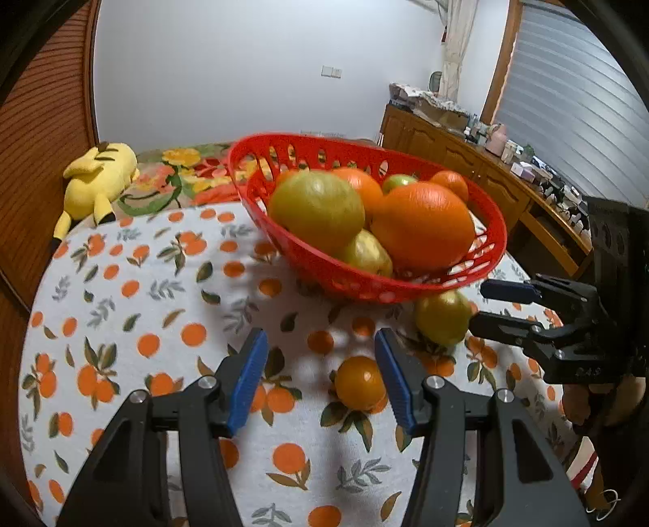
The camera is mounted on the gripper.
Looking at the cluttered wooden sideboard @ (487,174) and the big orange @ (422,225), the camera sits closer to the big orange.
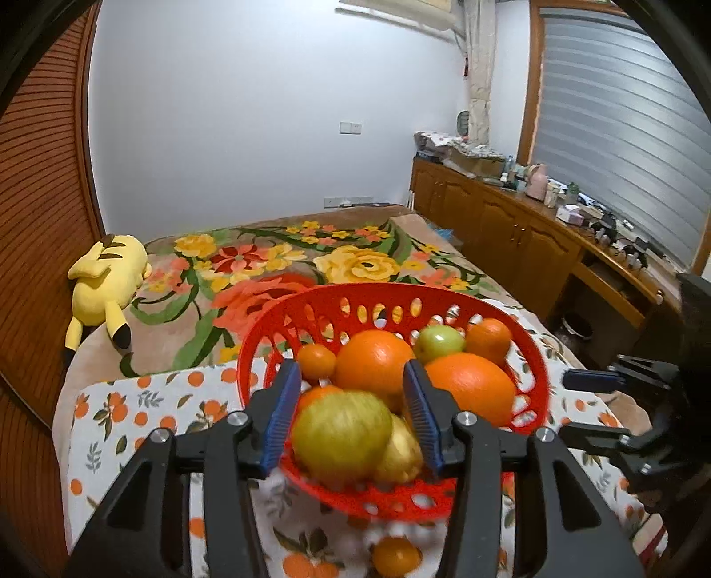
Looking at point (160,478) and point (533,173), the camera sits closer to point (160,478).
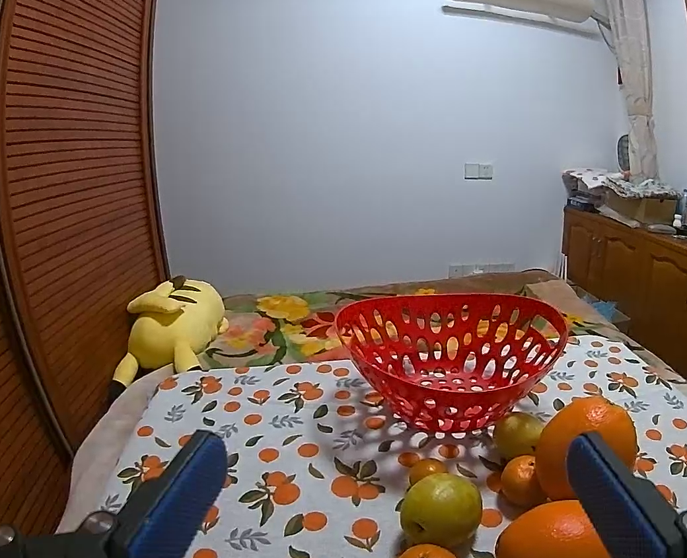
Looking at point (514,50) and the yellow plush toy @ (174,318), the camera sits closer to the yellow plush toy @ (174,318).
